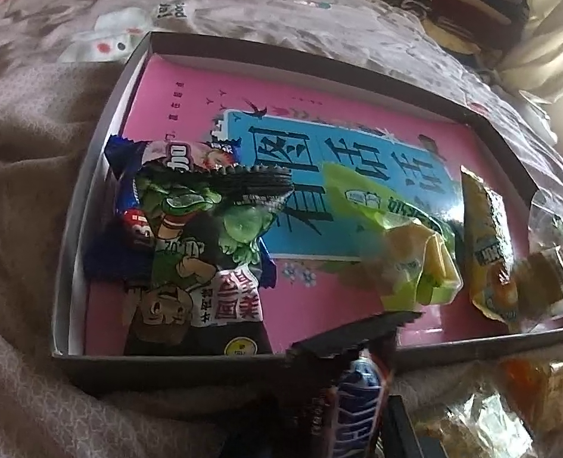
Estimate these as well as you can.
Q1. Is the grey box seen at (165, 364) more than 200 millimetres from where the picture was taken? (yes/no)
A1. No

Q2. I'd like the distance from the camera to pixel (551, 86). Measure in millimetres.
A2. 1249 millimetres

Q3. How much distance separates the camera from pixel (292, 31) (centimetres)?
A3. 41.5 centimetres

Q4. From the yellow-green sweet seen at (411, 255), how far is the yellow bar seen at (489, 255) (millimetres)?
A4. 63 millimetres

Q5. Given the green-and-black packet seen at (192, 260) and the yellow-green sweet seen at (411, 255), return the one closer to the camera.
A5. The green-and-black packet

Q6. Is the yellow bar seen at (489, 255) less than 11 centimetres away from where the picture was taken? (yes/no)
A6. No

